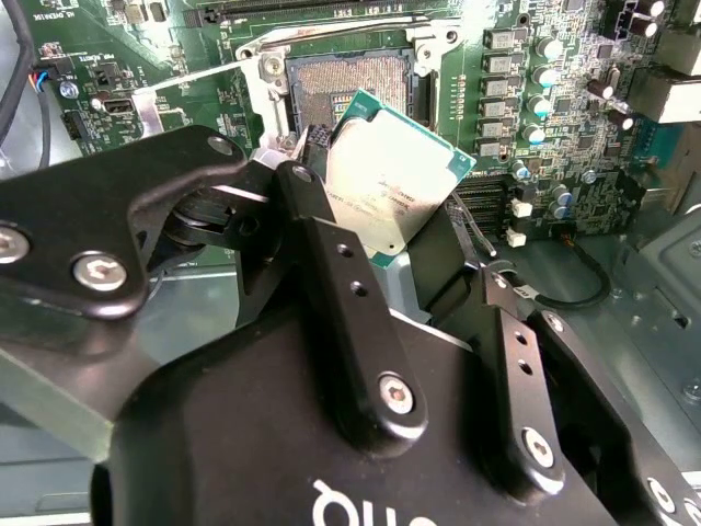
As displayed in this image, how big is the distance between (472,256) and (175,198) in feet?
0.289

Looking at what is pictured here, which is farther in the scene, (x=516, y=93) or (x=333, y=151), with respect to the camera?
(x=516, y=93)

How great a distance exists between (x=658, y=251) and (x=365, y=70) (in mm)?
166

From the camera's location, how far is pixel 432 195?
6.00 inches

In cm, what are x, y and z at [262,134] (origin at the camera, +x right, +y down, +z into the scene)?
(-4.4, -6.5, 22.4)

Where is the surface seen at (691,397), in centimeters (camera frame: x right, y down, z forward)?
(14.2, 5.6, 17.7)

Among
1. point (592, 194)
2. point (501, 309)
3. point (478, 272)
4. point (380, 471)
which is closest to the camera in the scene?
point (380, 471)

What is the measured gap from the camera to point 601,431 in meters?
0.098

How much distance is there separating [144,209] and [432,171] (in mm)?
97

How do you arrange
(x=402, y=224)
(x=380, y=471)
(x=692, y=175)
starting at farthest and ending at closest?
(x=692, y=175), (x=402, y=224), (x=380, y=471)

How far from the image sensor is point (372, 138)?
0.456 feet

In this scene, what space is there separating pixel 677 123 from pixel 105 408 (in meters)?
0.265

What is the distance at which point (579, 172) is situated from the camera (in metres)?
0.243

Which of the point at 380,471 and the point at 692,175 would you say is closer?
the point at 380,471

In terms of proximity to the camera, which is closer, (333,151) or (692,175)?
(333,151)

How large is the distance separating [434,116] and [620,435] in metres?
0.164

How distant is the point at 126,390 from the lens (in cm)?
6.3

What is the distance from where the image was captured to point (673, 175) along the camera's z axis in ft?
0.727

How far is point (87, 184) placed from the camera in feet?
0.244

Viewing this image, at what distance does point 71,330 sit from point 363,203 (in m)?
0.108

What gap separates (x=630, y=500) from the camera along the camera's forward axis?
82mm

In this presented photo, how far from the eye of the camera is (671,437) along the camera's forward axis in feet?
0.552

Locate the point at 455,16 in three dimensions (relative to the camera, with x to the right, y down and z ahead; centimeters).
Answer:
(4.8, -10.9, 19.3)
